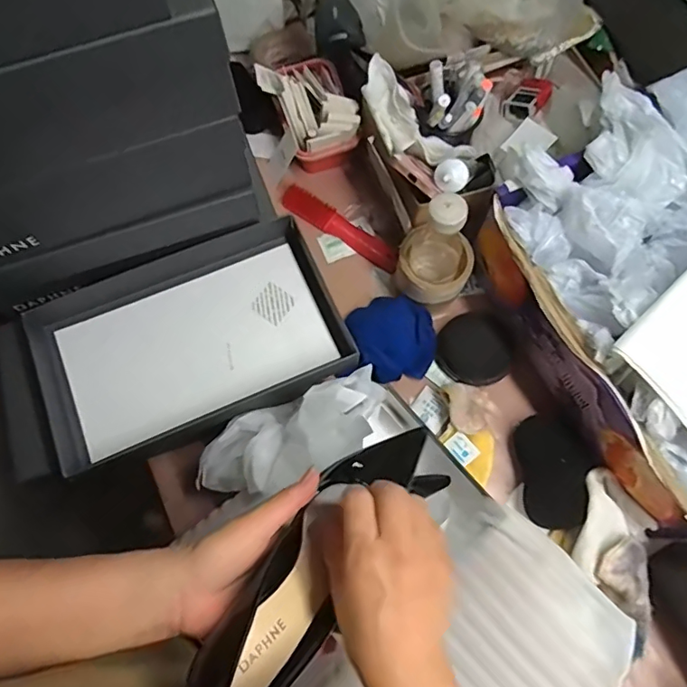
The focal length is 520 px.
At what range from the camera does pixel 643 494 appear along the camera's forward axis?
1.792ft

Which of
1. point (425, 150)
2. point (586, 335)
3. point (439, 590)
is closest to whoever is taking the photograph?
point (439, 590)

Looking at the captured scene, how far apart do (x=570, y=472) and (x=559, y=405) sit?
7.5 centimetres

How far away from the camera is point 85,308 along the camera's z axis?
567 millimetres

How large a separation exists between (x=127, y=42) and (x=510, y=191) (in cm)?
40.2

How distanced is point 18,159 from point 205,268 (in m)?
0.227

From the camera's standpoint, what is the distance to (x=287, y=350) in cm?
56.7

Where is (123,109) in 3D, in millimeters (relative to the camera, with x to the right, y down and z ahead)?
(-166, -176, 392)

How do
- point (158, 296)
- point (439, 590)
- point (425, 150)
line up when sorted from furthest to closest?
point (425, 150) → point (158, 296) → point (439, 590)

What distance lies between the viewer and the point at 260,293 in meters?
0.590

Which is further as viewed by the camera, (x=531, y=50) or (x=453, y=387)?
(x=531, y=50)

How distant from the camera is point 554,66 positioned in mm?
741

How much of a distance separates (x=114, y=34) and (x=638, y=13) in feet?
2.014

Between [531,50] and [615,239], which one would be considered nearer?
[615,239]

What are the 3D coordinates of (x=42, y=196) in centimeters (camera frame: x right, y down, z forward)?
(-25.9, -12.7, 44.8)

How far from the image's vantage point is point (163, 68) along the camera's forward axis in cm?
37.3

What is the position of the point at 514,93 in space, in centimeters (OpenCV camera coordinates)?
(23.7, -34.6, 72.0)

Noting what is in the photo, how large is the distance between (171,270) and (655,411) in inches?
20.04

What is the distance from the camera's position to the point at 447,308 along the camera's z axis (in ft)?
2.230

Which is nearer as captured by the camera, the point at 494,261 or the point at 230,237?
the point at 230,237

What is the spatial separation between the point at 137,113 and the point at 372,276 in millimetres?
374

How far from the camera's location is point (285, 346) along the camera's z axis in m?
0.568

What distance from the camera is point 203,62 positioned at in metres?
0.383
